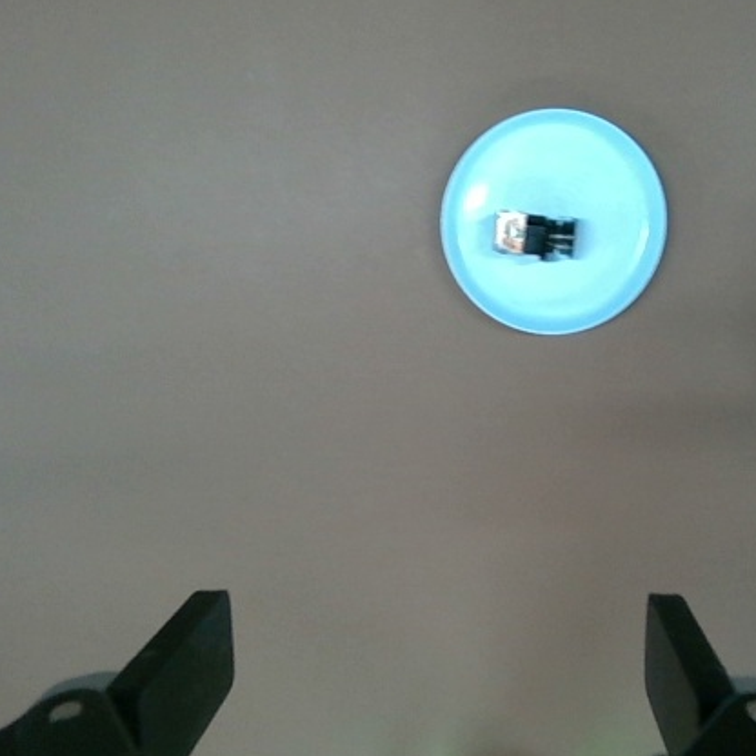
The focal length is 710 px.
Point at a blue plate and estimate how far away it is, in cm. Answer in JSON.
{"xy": [544, 162], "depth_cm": 59.2}
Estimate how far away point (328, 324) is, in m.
0.642
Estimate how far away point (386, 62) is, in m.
0.594
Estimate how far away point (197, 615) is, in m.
0.136
